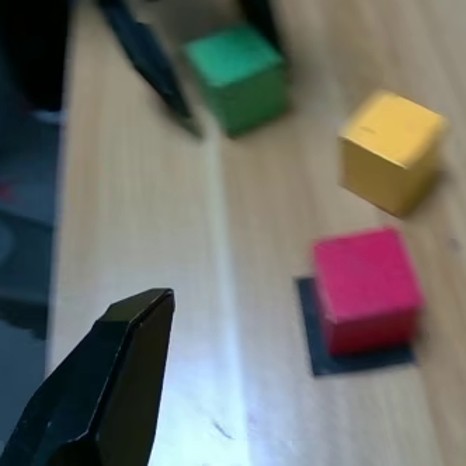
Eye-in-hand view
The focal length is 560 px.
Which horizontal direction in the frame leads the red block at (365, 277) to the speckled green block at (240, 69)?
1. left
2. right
1. left
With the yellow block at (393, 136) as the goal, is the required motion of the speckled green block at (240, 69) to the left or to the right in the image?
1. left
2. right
2. right
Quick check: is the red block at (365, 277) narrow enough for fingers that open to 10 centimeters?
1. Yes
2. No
1. Yes
